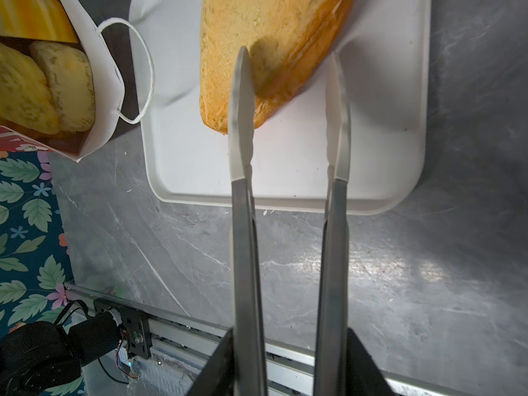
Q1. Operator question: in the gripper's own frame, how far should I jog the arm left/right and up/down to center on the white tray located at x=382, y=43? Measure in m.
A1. It's 0.061 metres right and 0.105 metres up.

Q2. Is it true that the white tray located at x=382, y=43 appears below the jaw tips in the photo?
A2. No.

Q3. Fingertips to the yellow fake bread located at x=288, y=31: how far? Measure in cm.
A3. Something like 15.0 centimetres.

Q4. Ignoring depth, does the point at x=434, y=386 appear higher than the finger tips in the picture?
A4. No.

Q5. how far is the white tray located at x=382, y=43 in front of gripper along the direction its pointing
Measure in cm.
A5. 11.3 centimetres forward.

